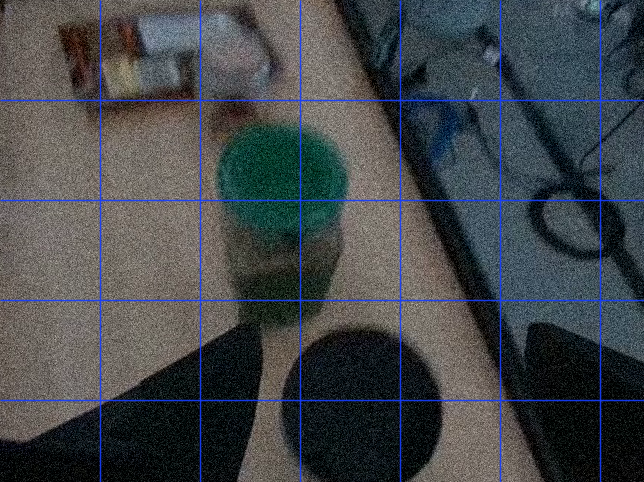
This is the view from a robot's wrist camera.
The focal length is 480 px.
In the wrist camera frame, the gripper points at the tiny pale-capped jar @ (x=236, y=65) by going up.
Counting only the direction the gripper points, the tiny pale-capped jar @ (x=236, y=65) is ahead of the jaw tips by 17.6 cm.
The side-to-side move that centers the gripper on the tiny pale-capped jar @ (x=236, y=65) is 7.1 cm left.
